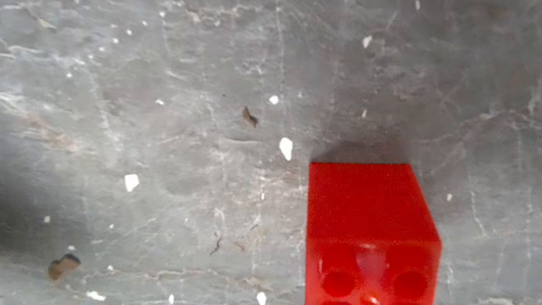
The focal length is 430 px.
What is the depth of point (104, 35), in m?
0.118
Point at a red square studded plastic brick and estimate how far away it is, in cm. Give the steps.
Position in the image: (372, 233)
Edge pixels: (306, 258), (438, 261)
Span in pixels = √((438 − 306)² + (261 − 258)²) = 132 px
Real span ≈ 3.1 cm
Depth = focal length × real span / span in pixels = 430 × 3.1 / 132 = 10.1 cm
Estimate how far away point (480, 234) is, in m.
0.143
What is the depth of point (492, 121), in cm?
12.7
